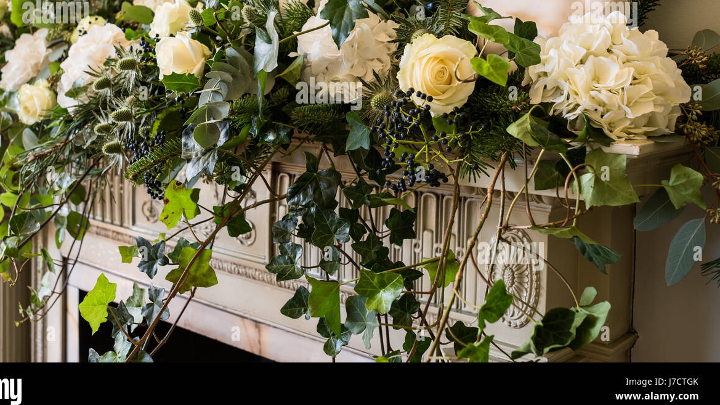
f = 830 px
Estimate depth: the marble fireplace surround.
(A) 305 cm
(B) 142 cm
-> B
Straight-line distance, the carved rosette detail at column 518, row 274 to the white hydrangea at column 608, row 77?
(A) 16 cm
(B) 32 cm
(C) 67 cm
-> B
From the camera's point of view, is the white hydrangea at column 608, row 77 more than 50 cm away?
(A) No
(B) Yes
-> B
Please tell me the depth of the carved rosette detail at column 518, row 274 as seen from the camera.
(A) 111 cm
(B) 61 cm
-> A
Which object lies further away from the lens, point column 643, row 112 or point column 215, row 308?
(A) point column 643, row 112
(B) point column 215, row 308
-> B
